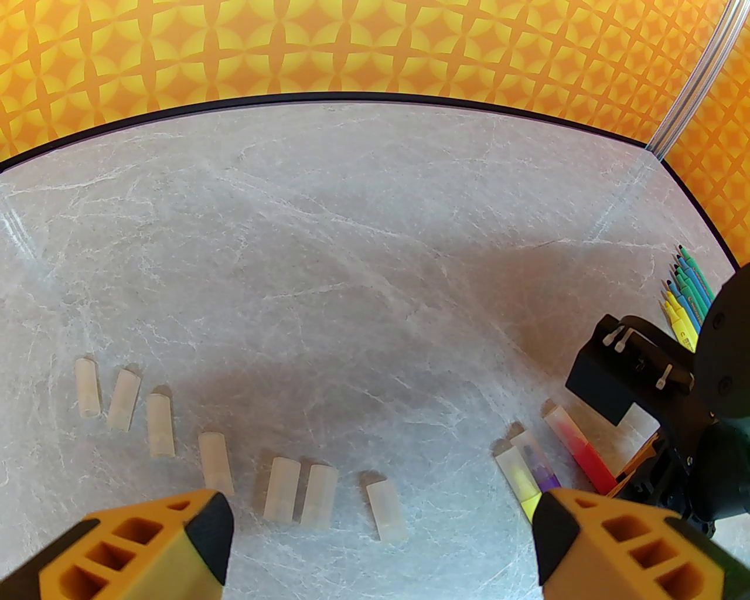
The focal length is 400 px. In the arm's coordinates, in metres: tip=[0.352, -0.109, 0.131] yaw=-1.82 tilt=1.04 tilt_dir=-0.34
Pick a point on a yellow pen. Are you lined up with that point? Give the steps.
Yellow pen: at (686, 334)
Where the gripper would land if it went straight down: (320, 516)
Gap right in the picture ≈ 0.363 m
Gap up in the picture ≈ 0.127 m
Picture right, in the arm's axes = (cos(yaw), sin(yaw)) = (cos(-1.82), sin(-1.82)) = (-0.247, -0.969)
Picture up, in the arm's axes = (-sin(yaw), cos(yaw)) = (0.969, -0.247)
Move = gap right × picture right + gap up × picture up = 0.363 × (-0.247, -0.969) + 0.127 × (0.969, -0.247) = (0.033, -0.383) m
Target = tip + move = (0.352, -0.109) + (0.033, -0.383) = (0.385, -0.492) m
Distance to move = √(0.033² + (-0.383)²) = 0.384 m
Lined up (within 0.02 m)? 0.384 ≥ 0.02, so no
